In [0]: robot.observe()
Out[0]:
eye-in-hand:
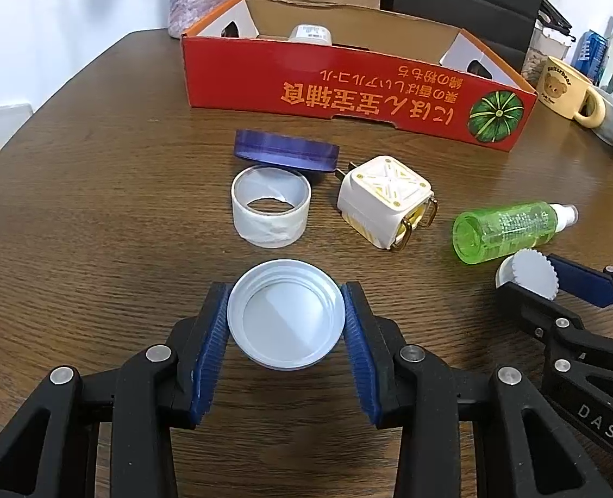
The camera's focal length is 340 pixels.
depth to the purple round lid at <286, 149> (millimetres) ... 182
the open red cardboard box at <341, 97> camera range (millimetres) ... 256
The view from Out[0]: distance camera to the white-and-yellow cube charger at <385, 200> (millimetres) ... 172
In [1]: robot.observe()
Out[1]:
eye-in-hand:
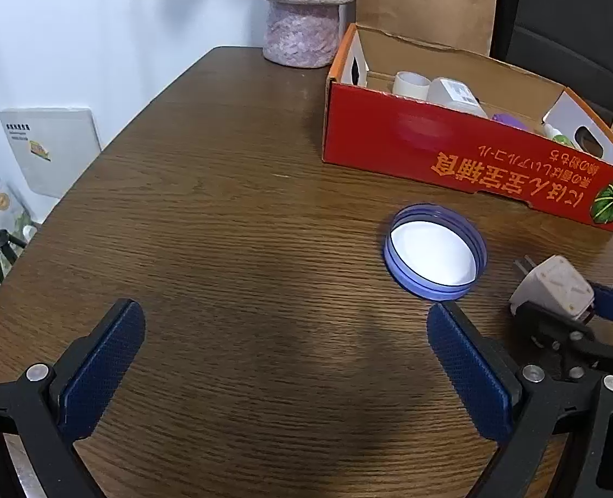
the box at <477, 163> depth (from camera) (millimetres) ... 224
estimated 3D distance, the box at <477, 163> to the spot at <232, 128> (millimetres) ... 212
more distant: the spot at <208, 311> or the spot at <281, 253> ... spot at <281, 253>
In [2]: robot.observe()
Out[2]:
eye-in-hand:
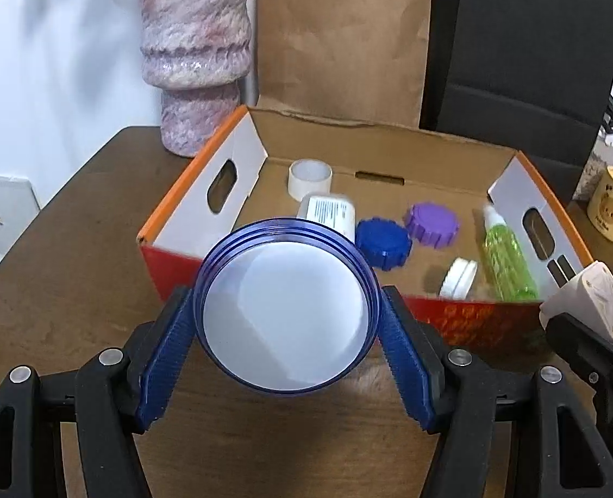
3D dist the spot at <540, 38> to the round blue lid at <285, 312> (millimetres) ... 380
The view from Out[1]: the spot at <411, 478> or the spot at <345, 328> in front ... spot at <411, 478>
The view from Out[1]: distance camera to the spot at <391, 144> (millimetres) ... 230
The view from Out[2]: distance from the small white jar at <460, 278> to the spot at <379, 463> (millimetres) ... 138
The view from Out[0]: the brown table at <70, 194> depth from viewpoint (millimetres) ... 191
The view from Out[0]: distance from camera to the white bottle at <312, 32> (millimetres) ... 250
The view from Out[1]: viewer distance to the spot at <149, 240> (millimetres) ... 194
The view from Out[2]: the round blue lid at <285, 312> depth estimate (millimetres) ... 125
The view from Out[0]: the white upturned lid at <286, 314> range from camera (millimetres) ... 110
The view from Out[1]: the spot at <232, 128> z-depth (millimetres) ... 284
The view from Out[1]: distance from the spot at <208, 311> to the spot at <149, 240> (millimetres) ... 65
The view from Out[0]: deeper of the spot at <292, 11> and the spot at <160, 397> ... spot at <292, 11>
